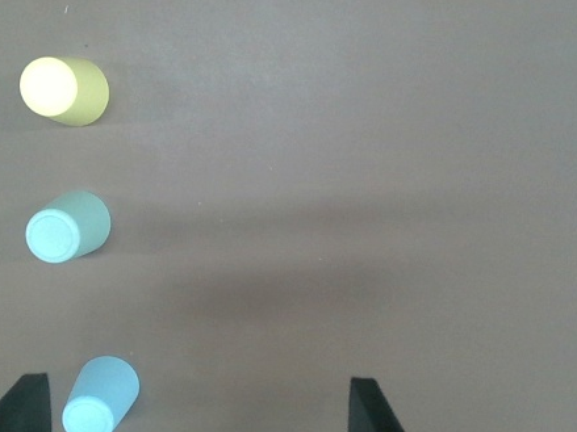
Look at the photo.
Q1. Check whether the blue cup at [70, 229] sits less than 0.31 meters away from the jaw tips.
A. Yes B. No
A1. B

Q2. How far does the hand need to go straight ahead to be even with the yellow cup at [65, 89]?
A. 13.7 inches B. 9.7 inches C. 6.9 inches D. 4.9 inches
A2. A

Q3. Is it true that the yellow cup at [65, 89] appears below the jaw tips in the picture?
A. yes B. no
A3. B

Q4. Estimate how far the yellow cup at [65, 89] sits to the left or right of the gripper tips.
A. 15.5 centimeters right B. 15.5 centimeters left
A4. B

